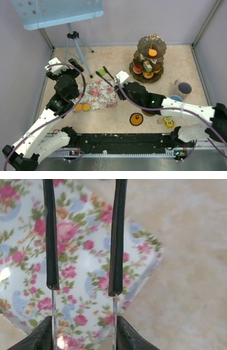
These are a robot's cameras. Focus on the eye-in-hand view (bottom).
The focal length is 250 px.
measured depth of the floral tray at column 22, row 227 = 35 centimeters
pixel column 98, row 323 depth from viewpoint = 32 centimeters
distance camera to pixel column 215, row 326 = 35 centimeters
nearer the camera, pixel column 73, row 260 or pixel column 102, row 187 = pixel column 73, row 260
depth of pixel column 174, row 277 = 37 centimeters
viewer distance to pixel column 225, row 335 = 35 centimeters
